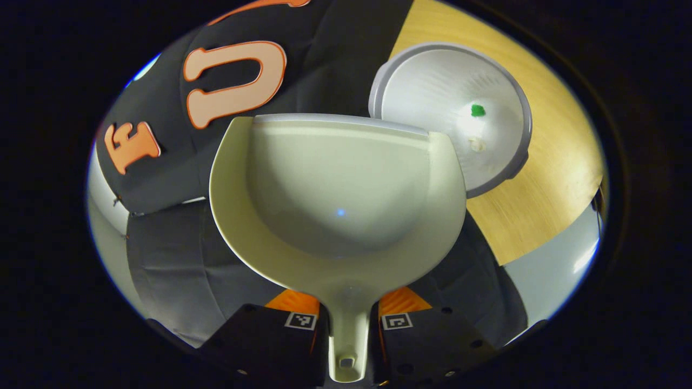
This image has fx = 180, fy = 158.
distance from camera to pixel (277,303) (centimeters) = 7.7
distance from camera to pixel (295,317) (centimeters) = 6.2
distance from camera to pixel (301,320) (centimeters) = 6.1
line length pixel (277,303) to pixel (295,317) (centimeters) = 2.1
